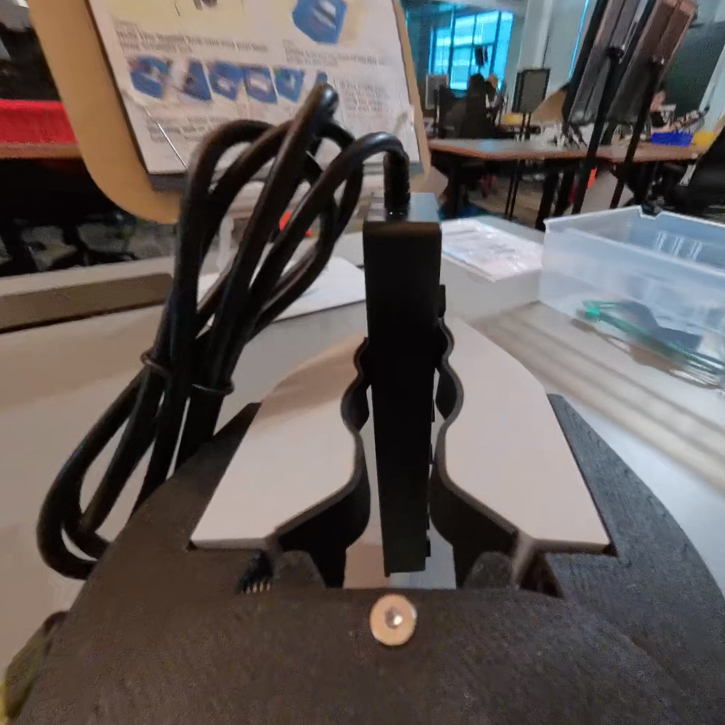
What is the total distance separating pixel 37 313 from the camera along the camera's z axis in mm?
466

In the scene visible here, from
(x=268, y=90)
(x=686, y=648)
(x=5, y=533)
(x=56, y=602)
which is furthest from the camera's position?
(x=268, y=90)

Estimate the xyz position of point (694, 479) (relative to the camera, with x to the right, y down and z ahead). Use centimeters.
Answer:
(23.5, 8.2, 24.8)

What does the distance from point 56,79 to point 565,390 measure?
47.0 cm

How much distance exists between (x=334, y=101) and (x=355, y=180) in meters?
0.02

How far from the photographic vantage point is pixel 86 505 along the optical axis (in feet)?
0.83

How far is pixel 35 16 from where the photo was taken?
29.5cm

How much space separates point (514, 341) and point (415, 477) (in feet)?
1.03

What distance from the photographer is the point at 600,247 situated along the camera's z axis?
385mm

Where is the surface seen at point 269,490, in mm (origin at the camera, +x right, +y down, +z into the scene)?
(-17, 24, 74)

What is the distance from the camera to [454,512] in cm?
6.9

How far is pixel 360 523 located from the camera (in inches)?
3.15

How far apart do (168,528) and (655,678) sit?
0.07 m

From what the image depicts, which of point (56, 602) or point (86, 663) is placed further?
point (56, 602)

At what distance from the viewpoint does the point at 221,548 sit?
0.07 metres

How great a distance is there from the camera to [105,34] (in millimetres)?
307

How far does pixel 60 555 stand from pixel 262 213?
0.09 meters

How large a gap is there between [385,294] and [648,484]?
0.857 ft

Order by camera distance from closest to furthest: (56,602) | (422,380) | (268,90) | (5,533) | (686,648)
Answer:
1. (686,648)
2. (422,380)
3. (56,602)
4. (5,533)
5. (268,90)

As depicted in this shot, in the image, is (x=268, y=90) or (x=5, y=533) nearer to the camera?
(x=5, y=533)

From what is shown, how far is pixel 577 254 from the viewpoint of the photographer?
1.355 feet

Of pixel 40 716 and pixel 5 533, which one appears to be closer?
pixel 40 716

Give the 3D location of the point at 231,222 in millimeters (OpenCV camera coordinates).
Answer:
(-127, -140, 397)
